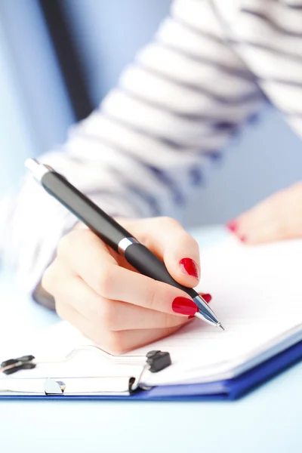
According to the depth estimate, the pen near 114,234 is 45 cm from the camera.
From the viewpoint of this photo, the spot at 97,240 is 46 cm away.
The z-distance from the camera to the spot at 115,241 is 45 cm.
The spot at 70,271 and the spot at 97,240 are 2 cm apart.
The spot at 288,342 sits 40 cm from the camera.
